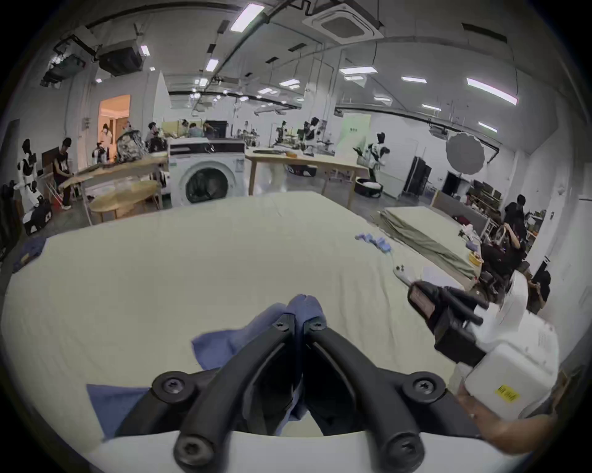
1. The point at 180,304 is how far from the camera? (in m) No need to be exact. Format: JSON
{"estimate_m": 0.33}
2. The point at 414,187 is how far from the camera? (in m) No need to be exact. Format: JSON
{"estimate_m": 5.24}
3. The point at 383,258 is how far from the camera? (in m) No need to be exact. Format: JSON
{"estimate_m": 0.65}
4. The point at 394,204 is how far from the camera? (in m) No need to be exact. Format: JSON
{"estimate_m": 3.90}
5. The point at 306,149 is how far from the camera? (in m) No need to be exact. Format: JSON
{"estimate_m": 4.06}
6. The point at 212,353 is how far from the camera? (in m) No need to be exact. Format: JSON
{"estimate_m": 0.26}
